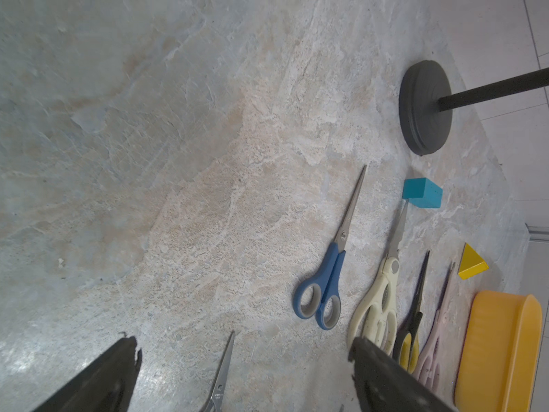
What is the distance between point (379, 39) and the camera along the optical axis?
0.288m

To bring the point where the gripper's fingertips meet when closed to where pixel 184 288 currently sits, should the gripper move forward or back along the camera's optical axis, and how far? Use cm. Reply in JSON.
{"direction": "forward", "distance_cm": 6.5}

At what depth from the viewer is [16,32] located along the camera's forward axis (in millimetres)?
105

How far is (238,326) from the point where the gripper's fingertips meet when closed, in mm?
101

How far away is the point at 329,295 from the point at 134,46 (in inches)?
9.68

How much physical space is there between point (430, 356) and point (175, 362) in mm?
402

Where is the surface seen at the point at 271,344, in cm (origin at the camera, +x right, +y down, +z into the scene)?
(-0.3, 11.7, 20.5)

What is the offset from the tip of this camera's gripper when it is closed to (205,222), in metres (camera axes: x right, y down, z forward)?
(-0.041, -0.043, 0.074)

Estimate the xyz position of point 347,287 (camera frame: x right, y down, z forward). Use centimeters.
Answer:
(8.0, 8.6, 26.7)

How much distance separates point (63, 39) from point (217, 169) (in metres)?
0.109

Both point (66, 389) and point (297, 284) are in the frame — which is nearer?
point (66, 389)

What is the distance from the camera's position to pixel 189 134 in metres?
0.159

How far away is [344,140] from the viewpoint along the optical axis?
258mm

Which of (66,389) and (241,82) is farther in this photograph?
(241,82)

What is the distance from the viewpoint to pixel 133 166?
0.451 ft

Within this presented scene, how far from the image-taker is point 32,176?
108 mm

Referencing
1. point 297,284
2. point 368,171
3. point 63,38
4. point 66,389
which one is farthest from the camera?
point 368,171

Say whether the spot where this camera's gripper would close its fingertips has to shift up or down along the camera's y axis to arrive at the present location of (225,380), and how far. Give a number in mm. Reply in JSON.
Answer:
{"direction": "down", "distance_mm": 76}

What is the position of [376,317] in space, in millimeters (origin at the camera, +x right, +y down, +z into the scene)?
(117, 122, 281)

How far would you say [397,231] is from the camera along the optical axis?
1.022ft

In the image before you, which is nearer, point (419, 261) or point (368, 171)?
point (368, 171)

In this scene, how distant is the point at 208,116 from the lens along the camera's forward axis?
0.167 meters

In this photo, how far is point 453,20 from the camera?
0.367m

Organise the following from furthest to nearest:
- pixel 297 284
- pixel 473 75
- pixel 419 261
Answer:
1. pixel 473 75
2. pixel 419 261
3. pixel 297 284

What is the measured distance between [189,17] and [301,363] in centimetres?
28.8

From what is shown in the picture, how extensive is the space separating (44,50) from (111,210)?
86mm
